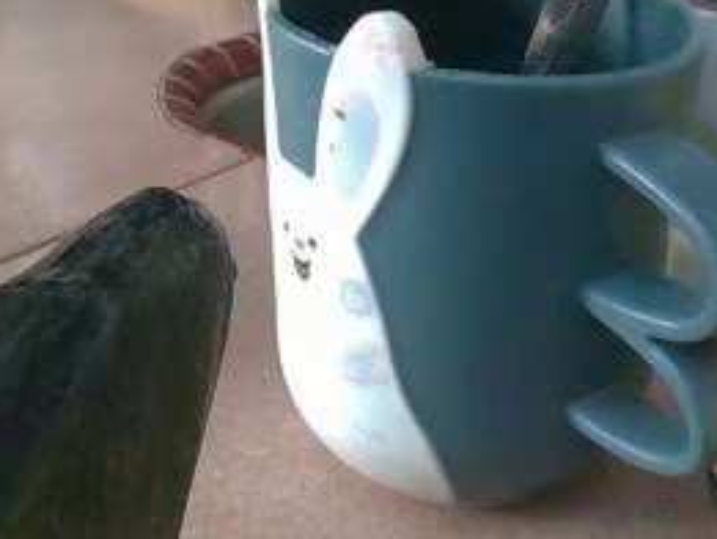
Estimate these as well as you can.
Operator: Depth ordering question: the spot at pixel (630, 512) in front of the spot at pixel (358, 94) relative to the camera?
Robot: no
Operator: Report the depth value at the spot at pixel (267, 419). (in inches)
Robot: 9.8 inches
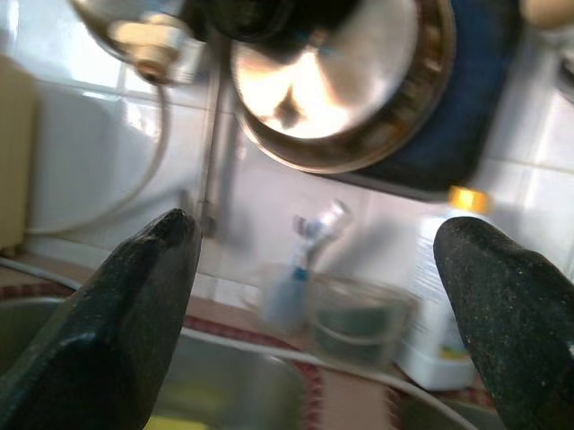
Operator: Depth ordering question: the hanging pan at (342, 81) in front of the spot at pixel (39, 279) relative to the camera?
Robot: yes
Operator: Report the depth value at the spot at pixel (317, 118). (in inches)
Robot: 16.4 inches
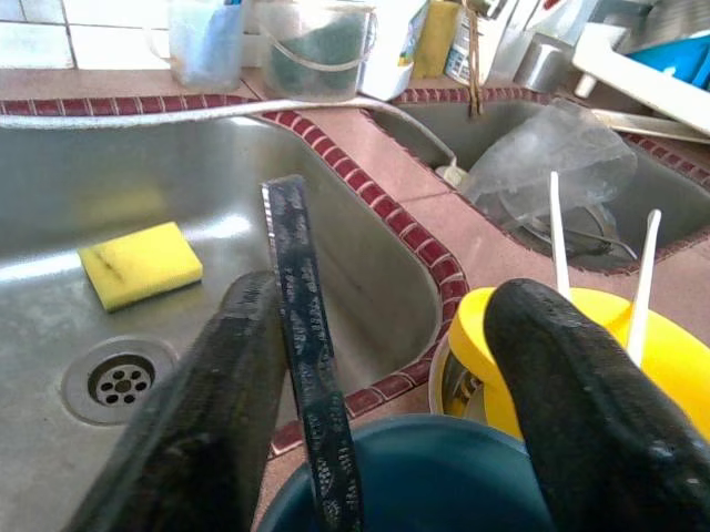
Operator: Depth ordering question: the thin blue patterned stick at (306, 355) in front of the spot at pixel (83, 267) relative to the camera?
Robot: yes
Operator: Report the depth value at the spot at pixel (460, 223). (in inches)
Robot: 14.1 inches
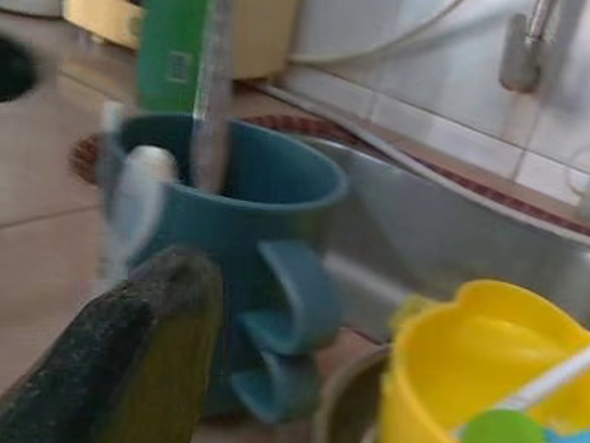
Operator: Depth ordering question: the spot at pixel (27, 204) in front of the spot at pixel (162, 283) relative to the camera?
Robot: no
Operator: Report the depth value at the spot at pixel (394, 8). (in inches)
Robot: 26.5 inches
